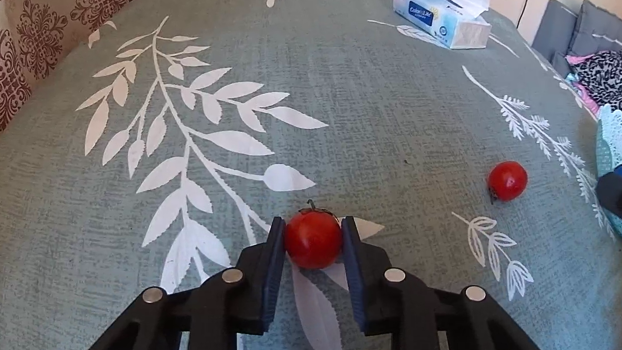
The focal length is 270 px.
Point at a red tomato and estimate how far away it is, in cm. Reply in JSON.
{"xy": [313, 238], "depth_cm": 10.9}
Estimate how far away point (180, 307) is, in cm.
6.6
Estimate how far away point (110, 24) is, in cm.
26.2
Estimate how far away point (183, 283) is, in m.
0.11
